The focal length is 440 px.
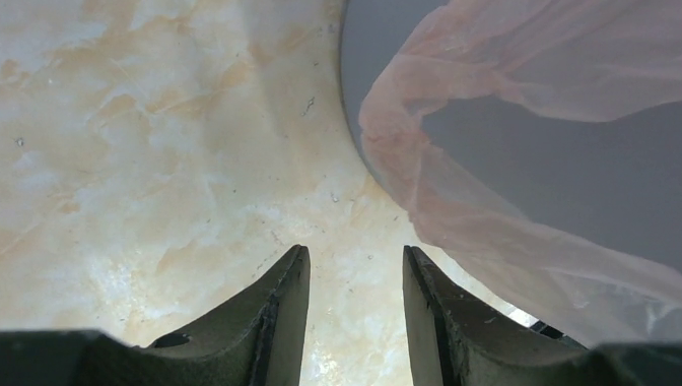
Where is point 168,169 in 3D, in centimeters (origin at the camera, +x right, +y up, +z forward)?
(-7.5, 1.0, 19.5)

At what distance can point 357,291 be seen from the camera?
264mm

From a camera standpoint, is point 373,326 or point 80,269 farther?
point 373,326

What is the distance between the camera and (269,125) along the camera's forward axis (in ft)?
0.707

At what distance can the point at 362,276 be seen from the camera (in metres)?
0.264

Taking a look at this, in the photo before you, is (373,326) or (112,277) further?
(373,326)

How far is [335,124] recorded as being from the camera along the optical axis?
23.5 centimetres

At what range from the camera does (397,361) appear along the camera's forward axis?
0.963 ft

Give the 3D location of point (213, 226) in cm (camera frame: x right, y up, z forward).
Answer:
(-6.0, -1.6, 21.0)

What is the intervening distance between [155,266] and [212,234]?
2.9 cm

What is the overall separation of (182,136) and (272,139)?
4.3cm

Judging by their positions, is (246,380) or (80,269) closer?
(246,380)

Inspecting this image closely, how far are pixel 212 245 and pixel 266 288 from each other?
0.381 feet

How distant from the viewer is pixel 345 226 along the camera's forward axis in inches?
9.84

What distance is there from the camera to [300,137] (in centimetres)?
22.5

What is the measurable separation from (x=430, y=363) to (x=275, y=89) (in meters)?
0.158

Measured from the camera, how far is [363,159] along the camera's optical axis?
24.3cm

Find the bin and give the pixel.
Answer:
[577, 181]
